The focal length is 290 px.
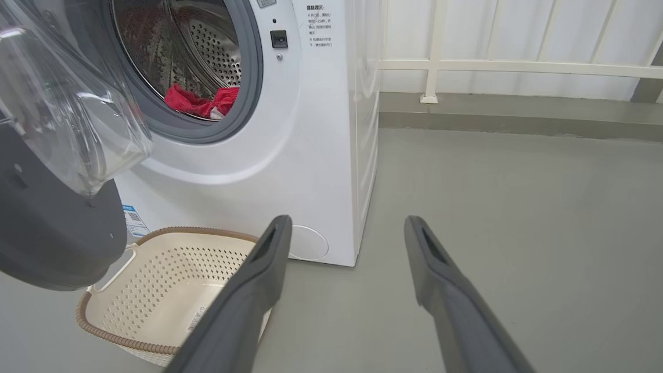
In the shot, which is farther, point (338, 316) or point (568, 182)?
point (568, 182)

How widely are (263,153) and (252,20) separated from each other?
0.634ft

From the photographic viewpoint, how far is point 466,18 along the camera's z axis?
3.149ft

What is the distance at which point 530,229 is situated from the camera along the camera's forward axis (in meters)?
0.636

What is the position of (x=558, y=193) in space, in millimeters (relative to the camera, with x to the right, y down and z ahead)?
(587, 18, 721)

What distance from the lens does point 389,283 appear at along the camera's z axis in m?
0.559

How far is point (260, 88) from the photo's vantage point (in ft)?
1.351

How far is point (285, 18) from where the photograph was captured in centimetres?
34.2

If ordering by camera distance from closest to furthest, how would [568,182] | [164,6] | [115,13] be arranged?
[115,13], [164,6], [568,182]

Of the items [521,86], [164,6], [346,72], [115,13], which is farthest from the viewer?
[521,86]

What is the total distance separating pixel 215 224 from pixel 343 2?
47.5cm

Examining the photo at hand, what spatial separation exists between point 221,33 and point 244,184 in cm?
38.2

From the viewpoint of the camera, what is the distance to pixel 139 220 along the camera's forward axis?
2.150 feet

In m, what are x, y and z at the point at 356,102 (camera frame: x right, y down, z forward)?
(0.034, -0.117, 0.398)

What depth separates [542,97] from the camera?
108.9 cm

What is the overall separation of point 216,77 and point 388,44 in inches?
25.21

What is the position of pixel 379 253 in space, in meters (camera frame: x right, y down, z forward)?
(0.101, 0.142, 0.620)

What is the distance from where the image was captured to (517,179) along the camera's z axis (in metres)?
0.779

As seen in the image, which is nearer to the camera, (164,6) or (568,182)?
(164,6)

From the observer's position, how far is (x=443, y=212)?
705 mm

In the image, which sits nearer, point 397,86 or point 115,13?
point 115,13

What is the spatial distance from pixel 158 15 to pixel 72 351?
2.229 ft

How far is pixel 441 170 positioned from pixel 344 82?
1.899ft
